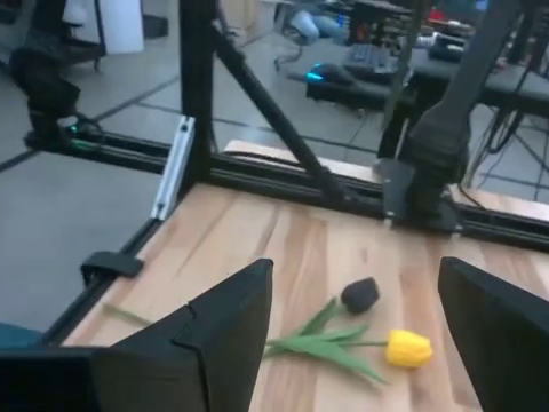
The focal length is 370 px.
* **the dark maroon tulip located at [358, 294] grasp width:** 4 centimeters.
* **the yellow tulip located at [408, 347] breadth:** 4 centimeters.
